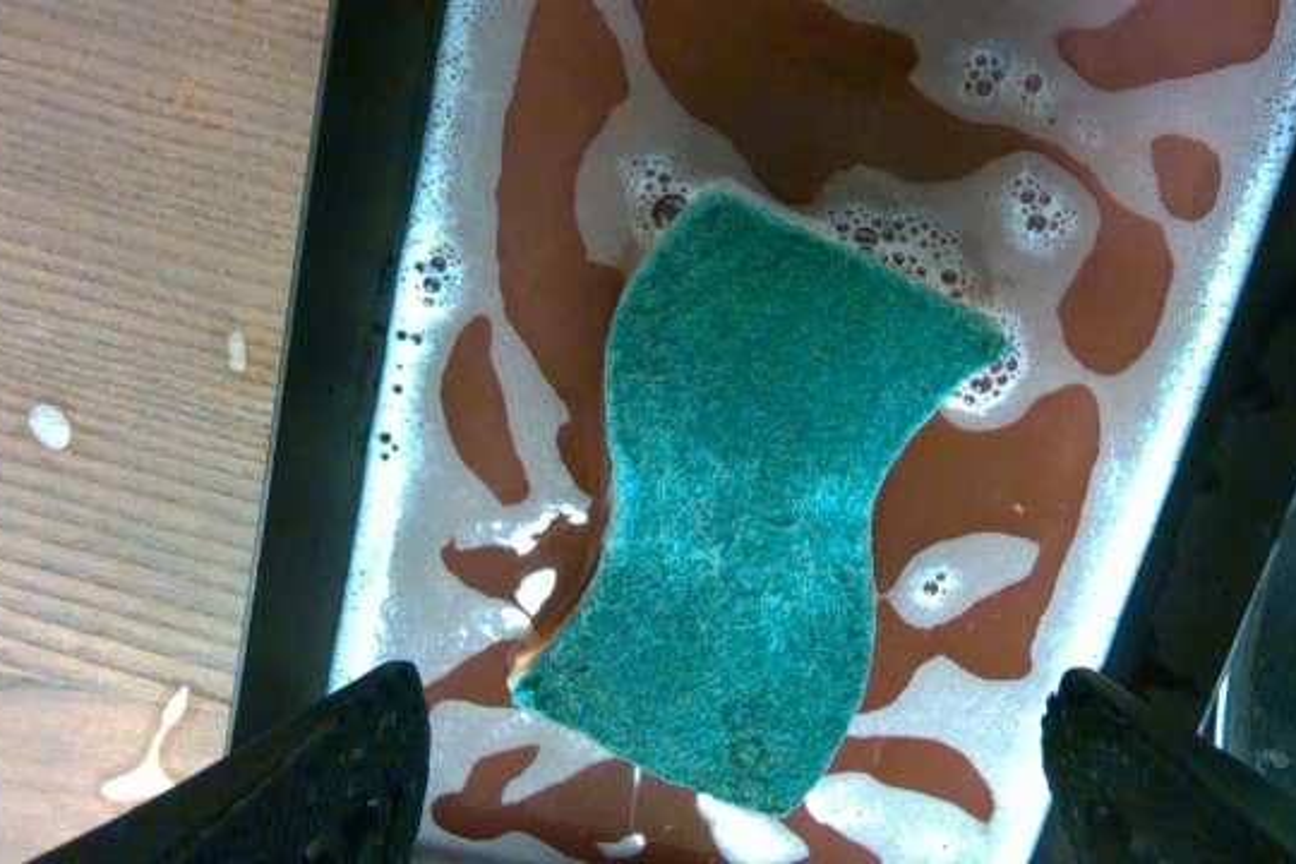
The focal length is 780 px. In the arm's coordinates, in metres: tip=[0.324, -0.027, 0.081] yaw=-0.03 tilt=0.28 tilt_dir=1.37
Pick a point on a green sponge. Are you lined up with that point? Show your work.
Green sponge: pixel (769, 502)
Going straight down, the gripper lands at: (720, 544)
Gap right in the image ≈ 0.010 m
Gap up in the image ≈ 0.008 m
Image right, in the arm's axes = (cos(yaw), sin(yaw)) = (cos(-0.03), sin(-0.03)) = (1.000, -0.030)
Image up, in the arm's axes = (-sin(yaw), cos(yaw)) = (0.030, 1.000)
Move = gap right × image right + gap up × image up = 0.010 × (1.000, -0.030) + 0.008 × (0.030, 1.000) = (0.010, 0.008) m
New position = tip + move = (0.324, -0.027) + (0.010, 0.008) = (0.334, -0.019) m
Distance to move = √(0.010² + 0.008²) = 0.013 m
Lined up (within 0.02 m)? 0.013 < 0.02, so yes
